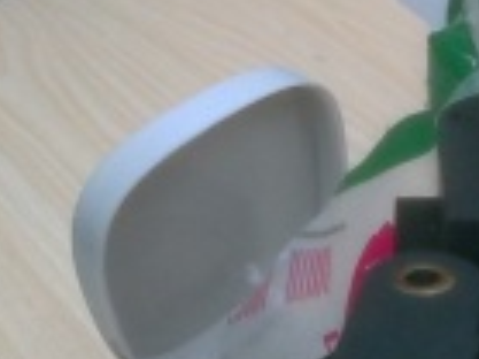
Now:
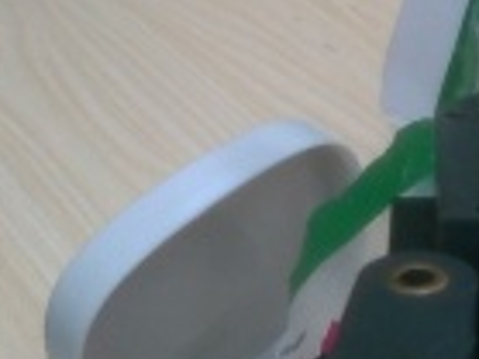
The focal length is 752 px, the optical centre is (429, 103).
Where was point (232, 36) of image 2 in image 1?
[227, 48]
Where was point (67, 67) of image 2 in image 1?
[72, 78]
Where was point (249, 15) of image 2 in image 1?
[243, 30]
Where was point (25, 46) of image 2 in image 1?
[33, 60]
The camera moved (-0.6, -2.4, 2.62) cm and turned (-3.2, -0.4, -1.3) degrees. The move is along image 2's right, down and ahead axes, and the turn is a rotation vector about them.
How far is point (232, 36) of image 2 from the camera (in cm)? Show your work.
Match in image 1: (227, 48)
Lens distortion: small
Without the rotation = (227, 48) rotated by (3.2, 0.4, 1.3) degrees = (233, 1)
Parallax in y = 1 - 36 = -35 px
Pixels from centre = 1 - 103 = -102 px
Depth = (focal length * move down - pixels from centre * move ahead) / parallax = (752 * (-2.4) - (-102) * 2.62) / (-35) = (-1804.8 - (-267.24)) / (-35) = -1537.56 / (-35) = 43.9 cm
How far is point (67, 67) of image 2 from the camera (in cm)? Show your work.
Match in image 1: (72, 78)
Lens distortion: small
Without the rotation = (72, 78) rotated by (3.2, 0.4, 1.3) degrees = (78, 28)
Parallax in y = 28 - 67 = -39 px
Pixels from centre = 28 - 103 = -75 px
Depth = (focal length * move down - pixels from centre * move ahead) / parallax = (752 * (-2.4) - (-75) * 2.62) / (-39) = (-1804.8 - (-196.5)) / (-39) = -1608.3 / (-39) = 41.2 cm
